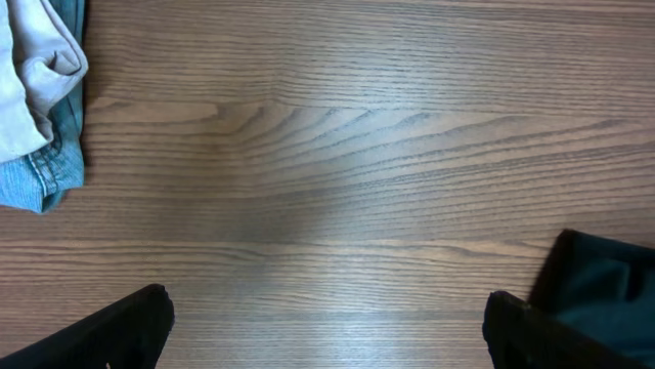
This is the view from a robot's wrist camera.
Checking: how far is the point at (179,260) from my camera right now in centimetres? Seen from the camera, the point at (179,260) lies at a depth of 30.3 centimetres.
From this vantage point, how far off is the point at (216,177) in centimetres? As far as I can tell, the point at (216,177) is 29.4 centimetres from the camera.
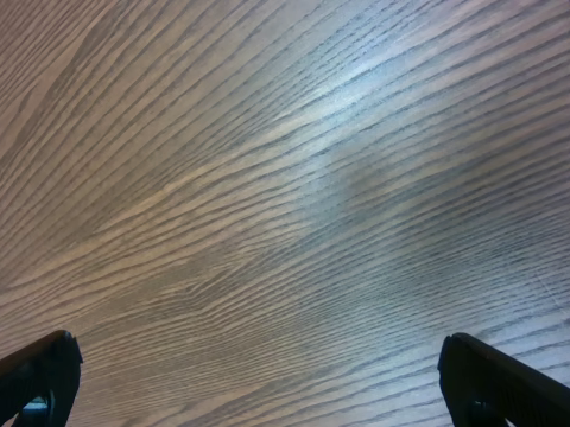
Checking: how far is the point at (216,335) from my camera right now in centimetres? Seen from the camera, the point at (216,335) lies at a depth of 28.9 centimetres.
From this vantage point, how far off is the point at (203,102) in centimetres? As far as I can tell, the point at (203,102) is 24.4 centimetres from the camera.
